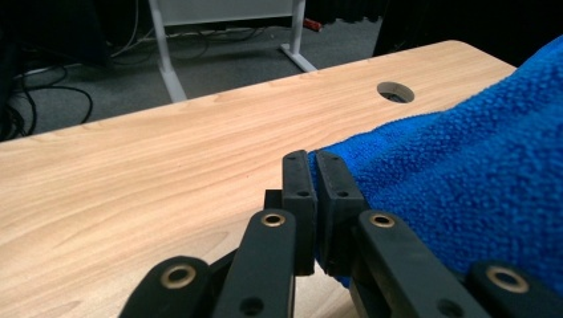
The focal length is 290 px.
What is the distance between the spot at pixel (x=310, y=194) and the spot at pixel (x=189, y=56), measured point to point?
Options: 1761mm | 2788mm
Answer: 1761mm
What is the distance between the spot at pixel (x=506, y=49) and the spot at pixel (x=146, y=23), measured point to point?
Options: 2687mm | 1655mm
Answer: 1655mm
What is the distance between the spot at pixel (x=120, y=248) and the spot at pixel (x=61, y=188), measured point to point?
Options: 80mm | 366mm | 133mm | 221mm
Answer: 80mm
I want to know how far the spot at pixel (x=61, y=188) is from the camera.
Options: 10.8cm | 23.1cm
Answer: 23.1cm
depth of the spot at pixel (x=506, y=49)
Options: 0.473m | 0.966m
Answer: 0.966m
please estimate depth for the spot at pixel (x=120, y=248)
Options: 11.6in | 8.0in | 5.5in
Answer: 8.0in
